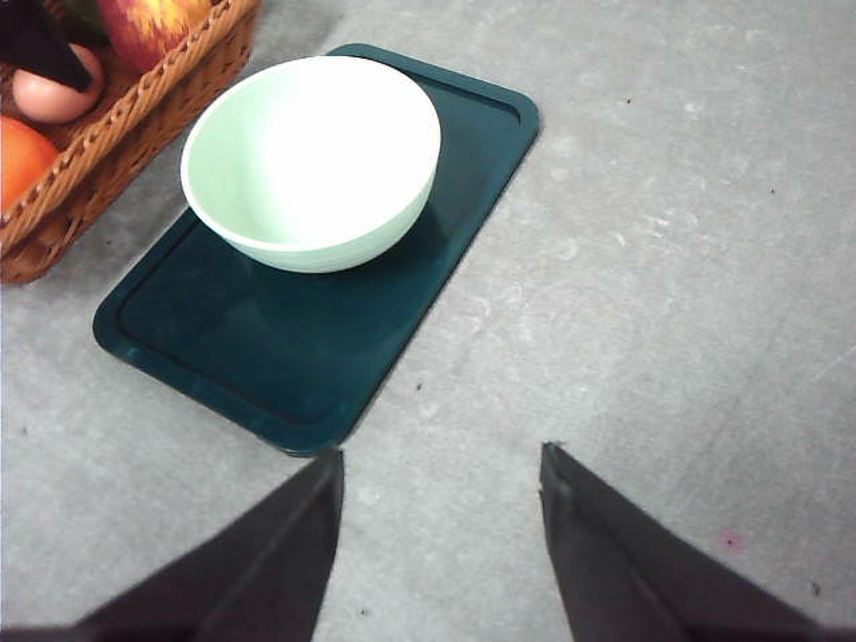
If I'm looking through this camera, how far away is the wicker basket at pixel <127, 121>?
33.4 centimetres
Not the length, the width: how wide is the pale green bowl at pixel <310, 153>?
13.1 centimetres
Could you work out the distance between the dark tray at pixel <336, 348> and the pale green bowl at pixel <310, 153>?
12.6 centimetres
